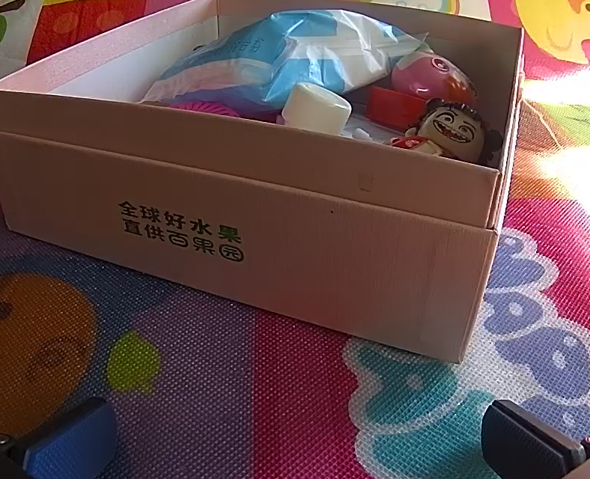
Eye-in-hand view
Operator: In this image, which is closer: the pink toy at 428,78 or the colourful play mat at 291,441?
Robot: The colourful play mat is closer.
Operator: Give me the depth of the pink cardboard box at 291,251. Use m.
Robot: It's 0.172 m away.
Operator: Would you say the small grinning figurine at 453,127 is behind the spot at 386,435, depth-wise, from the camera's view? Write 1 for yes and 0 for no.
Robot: 1
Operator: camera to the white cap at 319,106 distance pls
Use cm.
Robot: 22.3 cm, roughly.
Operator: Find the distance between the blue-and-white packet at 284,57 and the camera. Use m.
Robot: The blue-and-white packet at 284,57 sits about 0.235 m away.
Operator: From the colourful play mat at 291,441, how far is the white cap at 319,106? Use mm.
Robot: I get 133 mm.
